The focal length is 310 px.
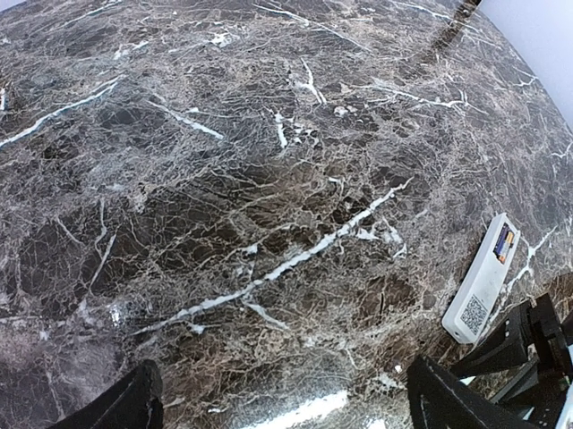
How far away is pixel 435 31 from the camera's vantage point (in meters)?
0.42

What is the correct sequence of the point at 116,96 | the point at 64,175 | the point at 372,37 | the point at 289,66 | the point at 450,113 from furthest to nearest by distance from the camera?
the point at 372,37 > the point at 450,113 > the point at 289,66 > the point at 116,96 > the point at 64,175

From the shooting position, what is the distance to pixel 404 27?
0.40m

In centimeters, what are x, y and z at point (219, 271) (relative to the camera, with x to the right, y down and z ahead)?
(-4.3, 4.1, 21.9)

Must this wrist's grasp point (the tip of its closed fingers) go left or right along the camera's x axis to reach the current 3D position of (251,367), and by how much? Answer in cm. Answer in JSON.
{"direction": "left", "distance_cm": 2.2}

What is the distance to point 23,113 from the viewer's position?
0.757 feet

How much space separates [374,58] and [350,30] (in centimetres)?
5.8

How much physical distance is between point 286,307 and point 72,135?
243 mm

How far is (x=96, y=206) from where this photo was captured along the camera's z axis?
217 millimetres

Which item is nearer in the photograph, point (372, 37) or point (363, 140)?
point (363, 140)

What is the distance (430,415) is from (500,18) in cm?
96.7

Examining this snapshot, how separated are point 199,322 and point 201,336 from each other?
10 mm

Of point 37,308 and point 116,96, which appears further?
point 116,96

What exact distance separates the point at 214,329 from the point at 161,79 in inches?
9.40

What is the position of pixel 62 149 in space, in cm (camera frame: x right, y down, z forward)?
(-19.7, -6.0, 22.7)

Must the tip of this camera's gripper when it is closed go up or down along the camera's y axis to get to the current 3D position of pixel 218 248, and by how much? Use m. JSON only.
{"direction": "up", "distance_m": 0.029}

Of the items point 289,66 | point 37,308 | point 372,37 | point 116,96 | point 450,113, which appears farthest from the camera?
point 372,37

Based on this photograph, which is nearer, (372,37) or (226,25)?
(226,25)

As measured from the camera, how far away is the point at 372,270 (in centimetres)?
24.2

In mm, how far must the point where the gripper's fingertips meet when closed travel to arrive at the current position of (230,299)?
127

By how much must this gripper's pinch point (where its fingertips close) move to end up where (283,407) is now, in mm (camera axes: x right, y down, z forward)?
(1, 84, 99)

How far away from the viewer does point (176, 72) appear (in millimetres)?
278

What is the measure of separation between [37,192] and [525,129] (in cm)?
65.0

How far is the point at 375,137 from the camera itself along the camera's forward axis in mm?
293

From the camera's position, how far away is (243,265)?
0.22 meters

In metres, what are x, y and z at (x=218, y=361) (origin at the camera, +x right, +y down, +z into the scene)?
(-0.043, 0.102, 0.196)

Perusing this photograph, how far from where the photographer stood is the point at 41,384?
159 millimetres
